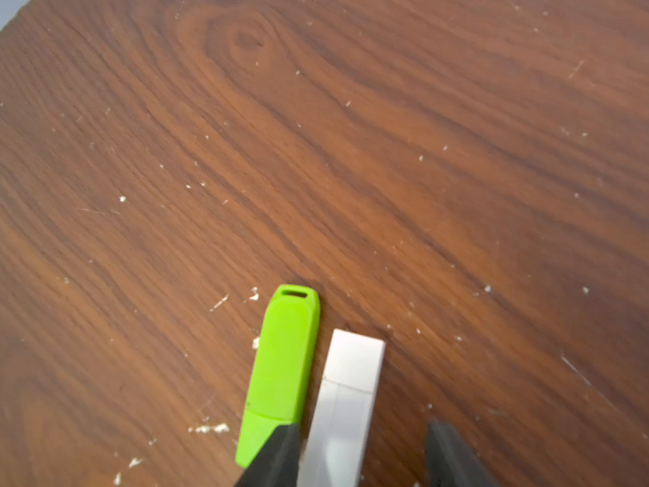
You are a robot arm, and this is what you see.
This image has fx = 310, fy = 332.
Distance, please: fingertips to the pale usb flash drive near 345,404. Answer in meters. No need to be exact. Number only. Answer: 0.01
